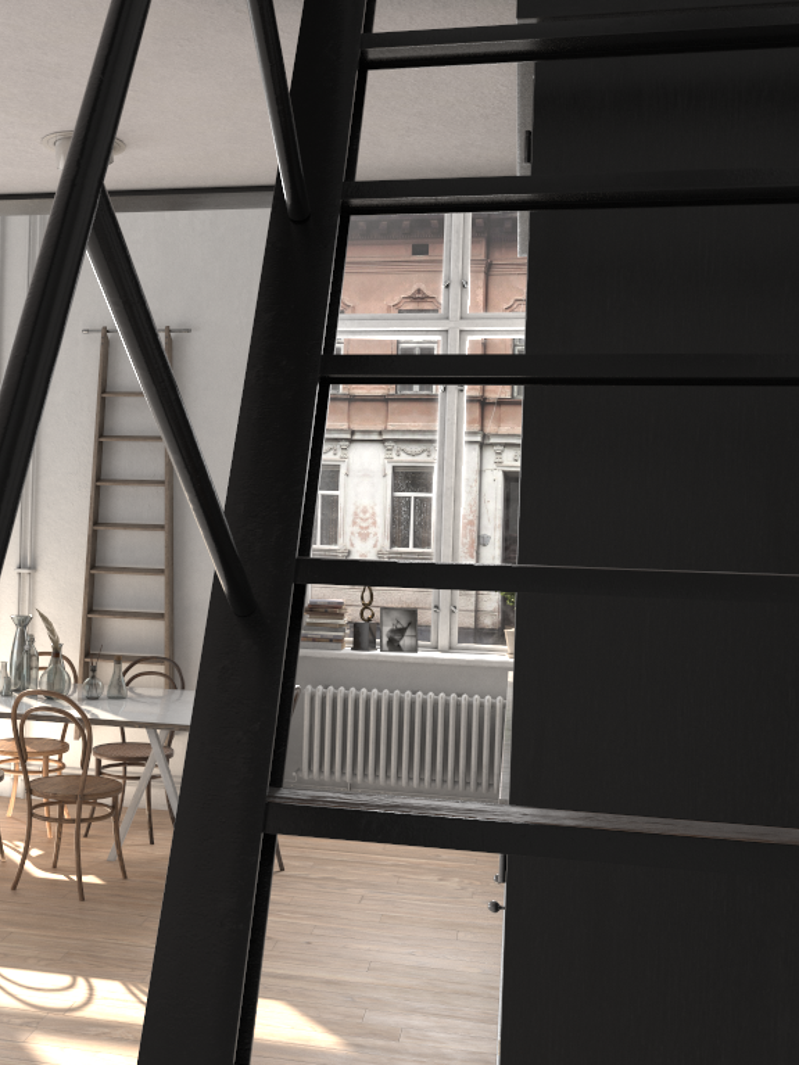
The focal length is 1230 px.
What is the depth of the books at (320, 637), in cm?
726.3
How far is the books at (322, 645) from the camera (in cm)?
726.5
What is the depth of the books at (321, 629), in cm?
727.6
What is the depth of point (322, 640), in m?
7.25
